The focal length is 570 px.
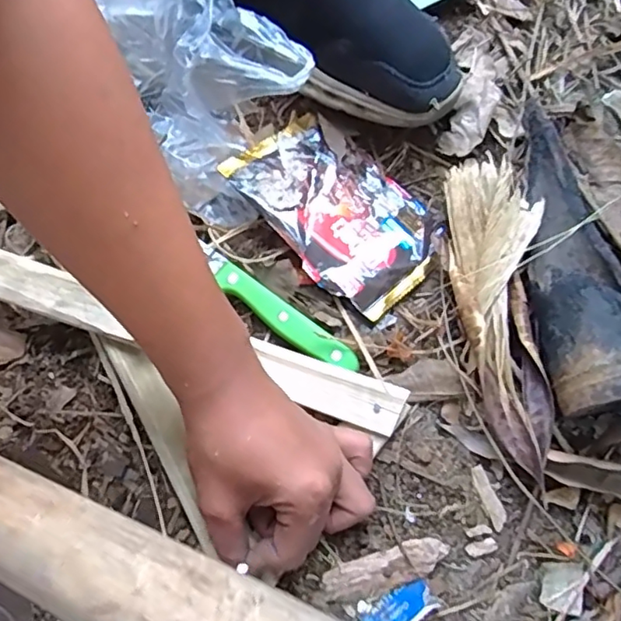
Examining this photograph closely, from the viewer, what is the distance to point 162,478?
0.36 m

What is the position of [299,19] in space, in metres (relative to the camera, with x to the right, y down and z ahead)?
(-0.008, -0.202, 0.399)

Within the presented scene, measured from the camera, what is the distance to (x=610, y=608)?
319 millimetres

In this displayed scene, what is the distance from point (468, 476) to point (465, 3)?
14.75 inches

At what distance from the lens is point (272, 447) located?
30.3 centimetres

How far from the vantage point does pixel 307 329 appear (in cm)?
38.4

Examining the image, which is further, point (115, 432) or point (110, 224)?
point (115, 432)

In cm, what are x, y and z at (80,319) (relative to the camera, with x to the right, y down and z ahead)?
(-15.4, 0.6, 38.5)

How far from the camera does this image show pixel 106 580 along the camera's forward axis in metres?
0.22

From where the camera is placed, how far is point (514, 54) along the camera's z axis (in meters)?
0.46

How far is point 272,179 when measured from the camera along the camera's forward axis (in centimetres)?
40.9

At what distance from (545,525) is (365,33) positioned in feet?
1.10

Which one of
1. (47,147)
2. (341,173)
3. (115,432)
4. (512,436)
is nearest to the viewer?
(47,147)

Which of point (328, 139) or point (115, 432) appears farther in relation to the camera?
point (328, 139)

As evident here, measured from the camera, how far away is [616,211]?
16.06 inches

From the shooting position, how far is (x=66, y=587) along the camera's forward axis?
0.22 m

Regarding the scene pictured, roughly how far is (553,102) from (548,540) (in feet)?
1.03

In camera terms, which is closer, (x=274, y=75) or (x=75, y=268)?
(x=75, y=268)

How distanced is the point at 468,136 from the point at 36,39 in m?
0.31

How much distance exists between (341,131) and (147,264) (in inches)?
8.80

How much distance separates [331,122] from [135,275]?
0.23 metres

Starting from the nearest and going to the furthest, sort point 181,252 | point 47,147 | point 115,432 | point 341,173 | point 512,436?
1. point 47,147
2. point 181,252
3. point 512,436
4. point 115,432
5. point 341,173

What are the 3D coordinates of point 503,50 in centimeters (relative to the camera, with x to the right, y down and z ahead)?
(15.5, -20.8, 45.9)
